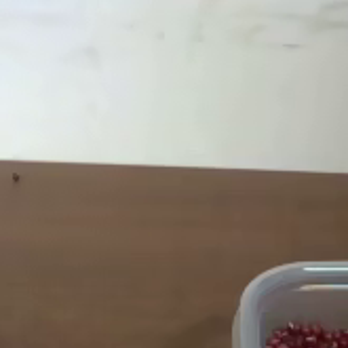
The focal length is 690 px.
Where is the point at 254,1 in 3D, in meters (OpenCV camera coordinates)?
(0.067, -0.140, 0.574)

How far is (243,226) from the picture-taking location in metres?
0.529

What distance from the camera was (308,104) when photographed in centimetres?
60.3

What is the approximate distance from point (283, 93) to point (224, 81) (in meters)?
0.052

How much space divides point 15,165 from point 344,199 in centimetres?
29.0

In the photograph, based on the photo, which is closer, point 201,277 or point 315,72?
point 201,277

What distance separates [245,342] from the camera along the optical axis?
0.278 m

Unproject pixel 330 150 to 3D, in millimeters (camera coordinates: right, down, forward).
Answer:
(143, -21, 618)

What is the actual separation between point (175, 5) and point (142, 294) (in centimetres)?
25.6

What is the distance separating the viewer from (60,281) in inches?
17.91

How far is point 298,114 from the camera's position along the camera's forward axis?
60.8 centimetres

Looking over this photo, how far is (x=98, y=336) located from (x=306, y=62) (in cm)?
31.1

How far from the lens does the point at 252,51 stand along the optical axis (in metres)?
0.590

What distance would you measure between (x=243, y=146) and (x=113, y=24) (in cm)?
15.2

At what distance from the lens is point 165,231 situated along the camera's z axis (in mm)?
521

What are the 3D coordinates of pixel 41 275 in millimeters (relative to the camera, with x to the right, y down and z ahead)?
(-86, 68, 463)

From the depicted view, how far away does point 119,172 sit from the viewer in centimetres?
62.0

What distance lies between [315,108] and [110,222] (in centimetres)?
20.9

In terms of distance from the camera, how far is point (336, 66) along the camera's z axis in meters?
0.589

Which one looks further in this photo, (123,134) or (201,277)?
(123,134)
